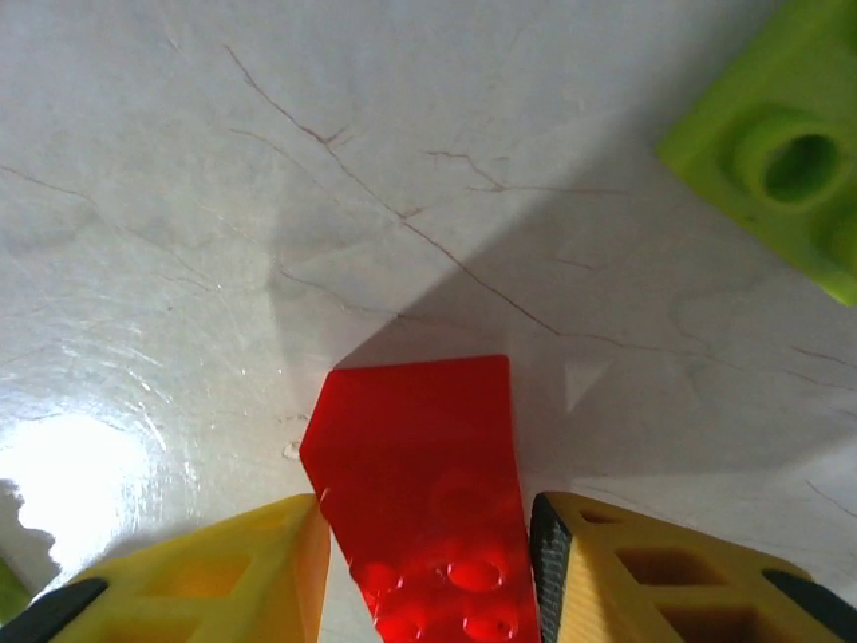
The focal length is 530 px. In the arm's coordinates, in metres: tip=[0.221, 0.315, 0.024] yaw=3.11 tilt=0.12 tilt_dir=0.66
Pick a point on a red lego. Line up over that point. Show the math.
Red lego: pixel (409, 445)
Spot straight below the gripper: (430, 521)
Error right in the image ≈ -0.002 m
Error up in the image ≈ 0.026 m
Image right, in the arm's axes = (cos(yaw), sin(yaw)) = (cos(3.11), sin(3.11)) = (-1.000, 0.032)
Image up, in the arm's axes = (-sin(yaw), cos(yaw)) = (-0.032, -1.000)
Move = error right · image right + error up · image up = -0.002 · (-1.000, 0.032) + 0.026 · (-0.032, -1.000) = (0.001, -0.026) m
New position = tip + move = (0.221, 0.315) + (0.001, -0.026) = (0.222, 0.289) m
Length of the move = √(0.001² + (-0.026)²) = 0.026 m
Lined up before moving (within 0.02 m)? 0.026 ≥ 0.02, so no
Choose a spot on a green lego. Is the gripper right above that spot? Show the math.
Green lego: pixel (763, 148)
Spot straight below the gripper: (430, 521)
Error right in the image ≈ 0.035 m
Error up in the image ≈ 0.065 m
Image right, in the arm's axes = (cos(yaw), sin(yaw)) = (cos(3.11), sin(3.11)) = (-1.000, 0.032)
Image up, in the arm's axes = (-sin(yaw), cos(yaw)) = (-0.032, -1.000)
Move = error right · image right + error up · image up = 0.035 · (-1.000, 0.032) + 0.065 · (-0.032, -1.000) = (-0.037, -0.064) m
New position = tip + move = (0.221, 0.315) + (-0.037, -0.064) = (0.184, 0.251) m
Length of the move = √((-0.037)² + (-0.064)²) = 0.074 m
Lined up (within 0.02 m)? 0.074 ≥ 0.02, so no
